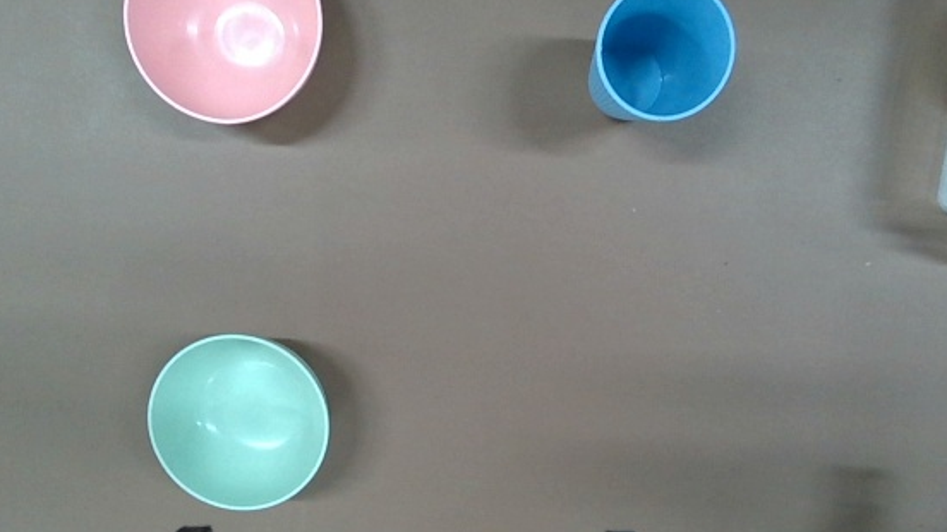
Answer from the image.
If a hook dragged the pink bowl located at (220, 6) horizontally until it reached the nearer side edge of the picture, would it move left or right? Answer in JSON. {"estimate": "left"}
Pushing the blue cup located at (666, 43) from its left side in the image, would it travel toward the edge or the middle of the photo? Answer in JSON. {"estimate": "the edge"}
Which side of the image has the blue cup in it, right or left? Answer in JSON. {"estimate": "right"}
